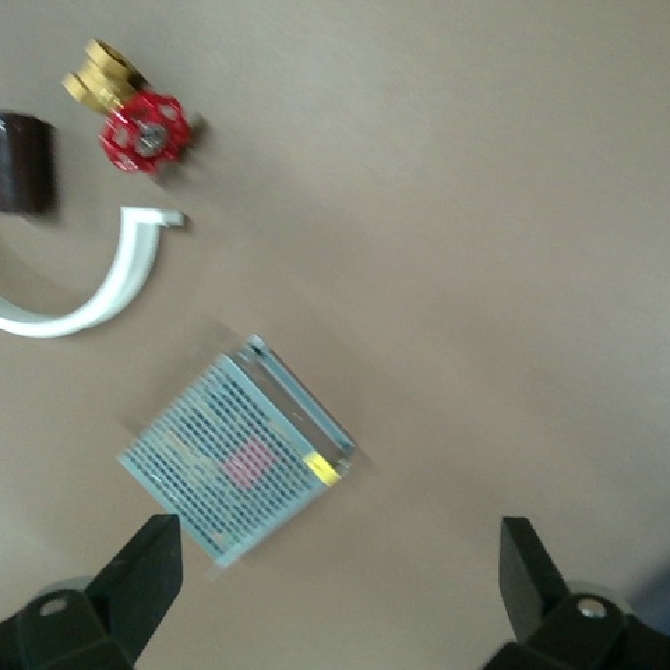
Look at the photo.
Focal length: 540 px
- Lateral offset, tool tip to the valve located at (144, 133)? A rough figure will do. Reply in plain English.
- Estimate: 12cm to the left.
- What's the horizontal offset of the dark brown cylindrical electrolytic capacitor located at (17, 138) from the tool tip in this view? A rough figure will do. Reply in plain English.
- 21cm to the left, approximately.
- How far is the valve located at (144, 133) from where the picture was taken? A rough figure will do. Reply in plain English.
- Close to 30cm.
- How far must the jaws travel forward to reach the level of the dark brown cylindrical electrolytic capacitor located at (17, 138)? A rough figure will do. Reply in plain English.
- 18cm along the approach axis.
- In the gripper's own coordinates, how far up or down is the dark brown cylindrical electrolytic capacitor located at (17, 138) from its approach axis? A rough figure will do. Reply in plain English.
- Nudge it 17cm up.
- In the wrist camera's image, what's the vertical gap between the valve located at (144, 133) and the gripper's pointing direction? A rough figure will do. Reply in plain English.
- 17cm up in the tool frame.
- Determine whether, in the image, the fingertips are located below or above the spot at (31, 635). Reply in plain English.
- The fingertips appear above the spot at (31, 635) in the image.
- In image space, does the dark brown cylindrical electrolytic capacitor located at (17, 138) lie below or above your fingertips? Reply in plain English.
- In the camera image, the dark brown cylindrical electrolytic capacitor located at (17, 138) is above the fingertips.
